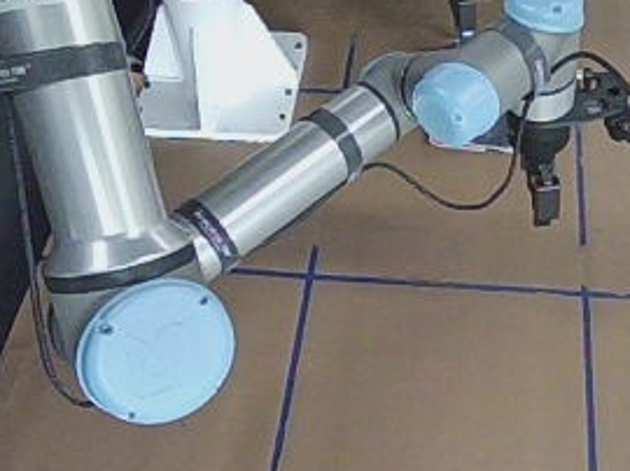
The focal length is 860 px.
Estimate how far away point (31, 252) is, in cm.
63.6
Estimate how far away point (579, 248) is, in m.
1.290
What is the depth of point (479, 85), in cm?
79.6
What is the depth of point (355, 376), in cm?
115.8
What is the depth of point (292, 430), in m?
1.116
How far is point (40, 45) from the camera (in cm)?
58.8
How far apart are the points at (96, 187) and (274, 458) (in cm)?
54.7
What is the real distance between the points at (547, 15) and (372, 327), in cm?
53.2
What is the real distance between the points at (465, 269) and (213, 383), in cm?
64.3
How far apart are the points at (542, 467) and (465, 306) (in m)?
0.262
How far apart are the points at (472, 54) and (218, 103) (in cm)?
72.1
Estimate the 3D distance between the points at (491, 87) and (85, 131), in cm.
36.5
